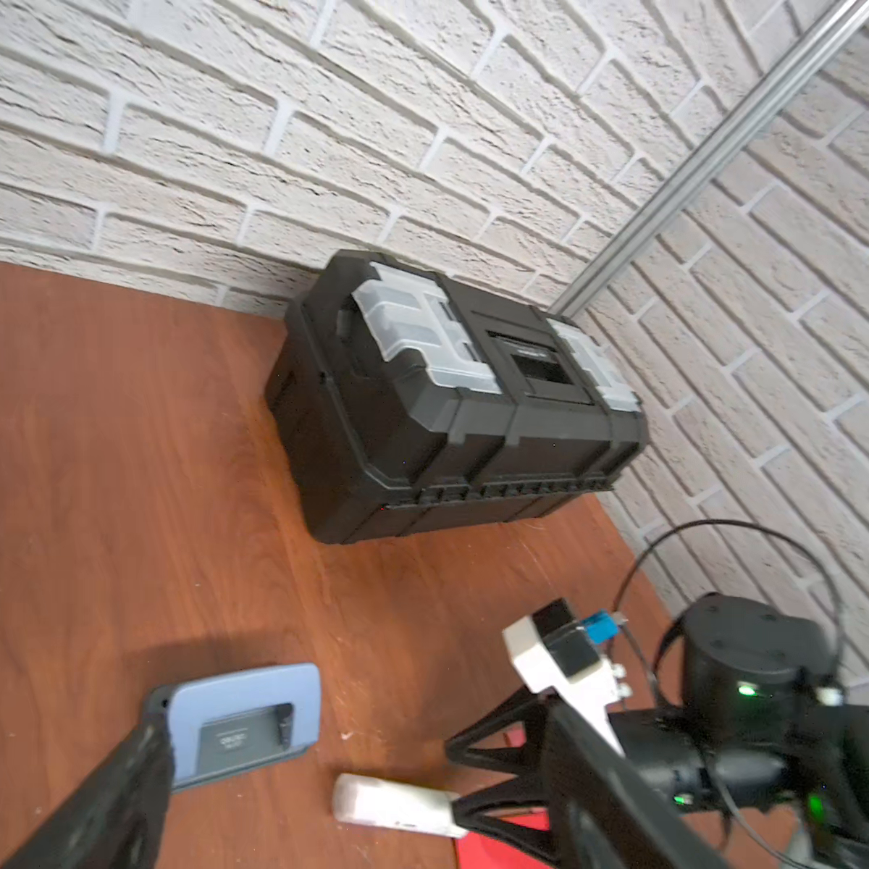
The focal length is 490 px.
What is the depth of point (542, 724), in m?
0.323
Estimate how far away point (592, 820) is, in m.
0.077
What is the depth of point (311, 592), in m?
0.422
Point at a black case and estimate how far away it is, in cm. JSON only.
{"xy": [410, 457], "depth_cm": 36.4}
